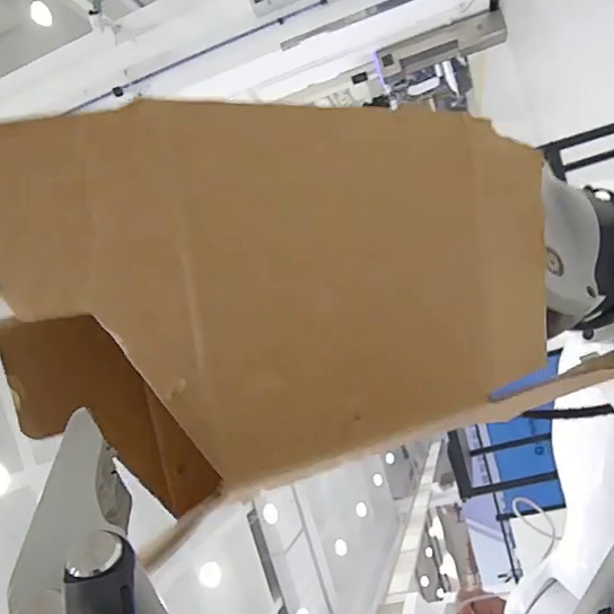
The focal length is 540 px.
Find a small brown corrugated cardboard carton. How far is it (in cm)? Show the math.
Location: (264, 295)
Edges: (175, 102), (286, 479)
Size in pixels = √((286 - 175)² + (479 - 102)²) = 393 px
Actual size ≈ 7.9 cm
Depth = focal length × actual size / size in pixels = 540 × 7.9 / 393 = 10.9 cm
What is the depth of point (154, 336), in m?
0.107
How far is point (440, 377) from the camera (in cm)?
12.1
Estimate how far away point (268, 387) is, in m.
0.113
